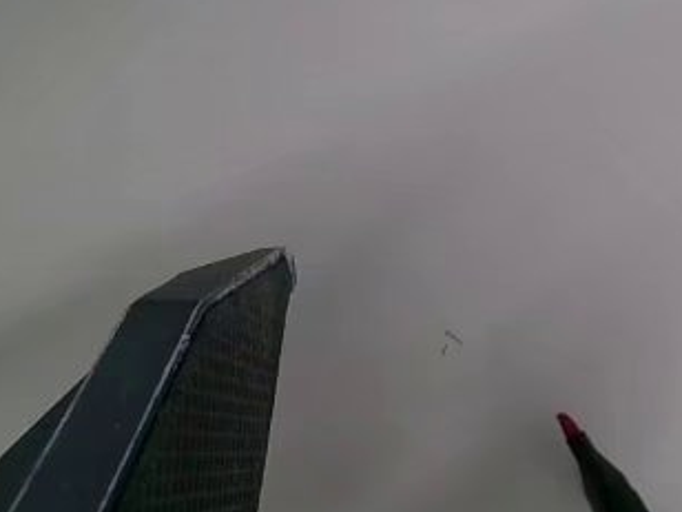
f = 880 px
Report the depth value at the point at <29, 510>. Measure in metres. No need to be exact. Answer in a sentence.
The point at <29, 510> lies at roughly 0.06 metres from the camera.
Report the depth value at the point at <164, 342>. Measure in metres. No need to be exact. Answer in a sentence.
The point at <164, 342> lies at roughly 0.07 metres from the camera.
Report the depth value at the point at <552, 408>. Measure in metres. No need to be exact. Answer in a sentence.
The point at <552, 408> lies at roughly 0.20 metres from the camera.
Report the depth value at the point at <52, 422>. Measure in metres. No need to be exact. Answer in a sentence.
The point at <52, 422> lies at roughly 0.07 metres from the camera.
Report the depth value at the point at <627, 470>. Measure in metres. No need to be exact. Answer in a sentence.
The point at <627, 470> lies at roughly 0.19 metres from the camera.
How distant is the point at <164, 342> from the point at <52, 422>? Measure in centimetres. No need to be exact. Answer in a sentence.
The real-world distance between the point at <52, 422> and the point at <164, 342> is approximately 1 centimetre.
